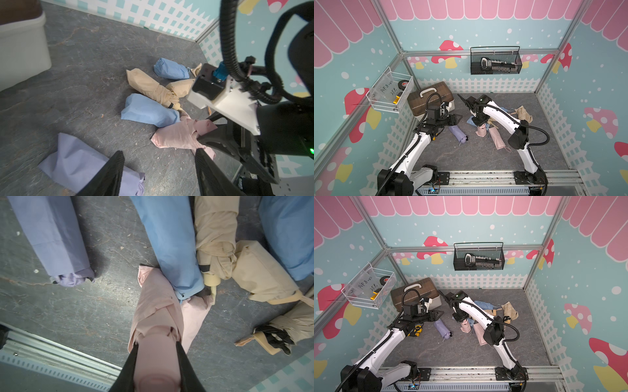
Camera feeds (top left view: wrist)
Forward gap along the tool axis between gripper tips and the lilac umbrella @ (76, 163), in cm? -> 4.8 cm
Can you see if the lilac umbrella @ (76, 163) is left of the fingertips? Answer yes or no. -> yes
